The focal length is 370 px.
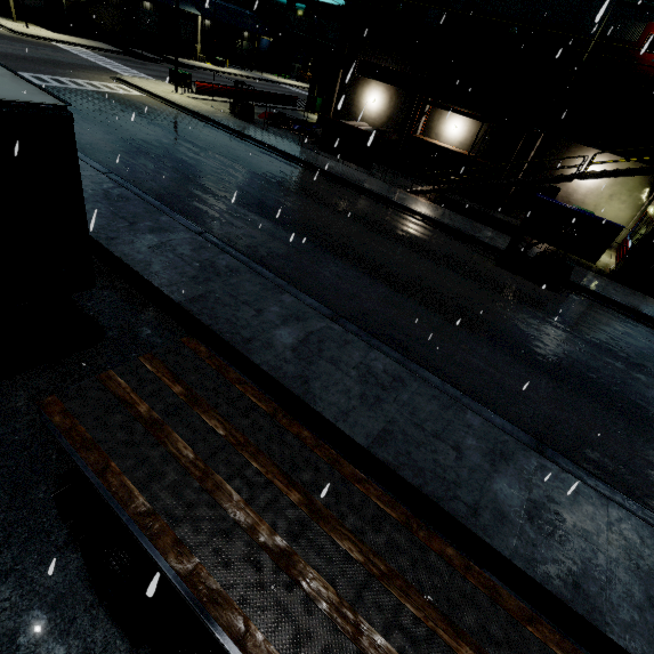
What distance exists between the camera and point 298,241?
1271 centimetres

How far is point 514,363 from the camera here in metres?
9.92

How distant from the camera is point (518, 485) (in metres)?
6.29

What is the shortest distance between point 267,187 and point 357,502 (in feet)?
50.1

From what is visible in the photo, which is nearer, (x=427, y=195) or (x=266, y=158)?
(x=266, y=158)

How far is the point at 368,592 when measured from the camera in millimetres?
3338

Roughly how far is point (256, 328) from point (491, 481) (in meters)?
5.29

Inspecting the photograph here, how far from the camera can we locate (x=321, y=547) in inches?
140

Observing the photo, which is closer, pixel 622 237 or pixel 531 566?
pixel 531 566

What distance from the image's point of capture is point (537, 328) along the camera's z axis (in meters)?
12.0

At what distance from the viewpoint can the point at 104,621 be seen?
3865 millimetres

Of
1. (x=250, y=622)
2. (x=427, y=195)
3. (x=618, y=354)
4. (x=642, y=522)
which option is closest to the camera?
(x=250, y=622)

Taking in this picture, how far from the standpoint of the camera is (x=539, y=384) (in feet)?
31.0

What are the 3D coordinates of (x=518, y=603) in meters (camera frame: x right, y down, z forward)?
(1.89, 2.73, 3.61)

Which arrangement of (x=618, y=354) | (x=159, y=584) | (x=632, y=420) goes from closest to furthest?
(x=159, y=584)
(x=632, y=420)
(x=618, y=354)

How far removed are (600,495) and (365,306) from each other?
6.41m

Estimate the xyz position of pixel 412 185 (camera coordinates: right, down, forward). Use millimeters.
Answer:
(4972, -8305, 21760)

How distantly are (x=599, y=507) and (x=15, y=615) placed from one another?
8.43 m

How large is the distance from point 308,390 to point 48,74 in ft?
100

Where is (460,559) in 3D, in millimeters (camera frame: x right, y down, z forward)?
(1384, 2425, 3805)

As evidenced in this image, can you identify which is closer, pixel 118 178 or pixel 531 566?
pixel 531 566

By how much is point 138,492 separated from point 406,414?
4824 millimetres

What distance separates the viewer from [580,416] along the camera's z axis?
8802 millimetres
